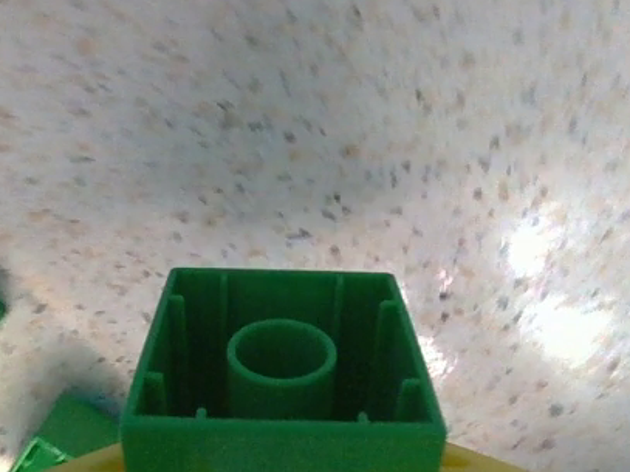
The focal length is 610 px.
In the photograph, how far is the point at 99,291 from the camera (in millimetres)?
141

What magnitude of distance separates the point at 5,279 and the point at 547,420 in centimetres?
14.0

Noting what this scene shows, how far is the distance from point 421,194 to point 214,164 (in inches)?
1.87

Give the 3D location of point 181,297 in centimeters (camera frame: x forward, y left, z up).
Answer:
(8.4, 1.9, -0.9)

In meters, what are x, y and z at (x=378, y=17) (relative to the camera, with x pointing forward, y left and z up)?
(0.129, -0.013, 0.046)

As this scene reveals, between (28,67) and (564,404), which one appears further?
(564,404)

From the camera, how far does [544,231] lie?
14.5cm

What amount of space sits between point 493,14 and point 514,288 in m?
0.06

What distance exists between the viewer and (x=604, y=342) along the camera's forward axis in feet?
0.51

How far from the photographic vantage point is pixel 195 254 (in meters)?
0.14

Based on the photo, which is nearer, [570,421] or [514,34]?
[514,34]

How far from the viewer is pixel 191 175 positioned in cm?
13.5

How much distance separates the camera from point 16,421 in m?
0.15

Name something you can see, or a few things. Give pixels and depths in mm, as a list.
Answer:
- green brick (282,438): 57 mm

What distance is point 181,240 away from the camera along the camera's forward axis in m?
0.14

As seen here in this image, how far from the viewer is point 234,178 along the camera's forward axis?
0.447 ft

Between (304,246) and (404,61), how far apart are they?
4.7 centimetres

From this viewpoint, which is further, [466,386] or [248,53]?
[466,386]
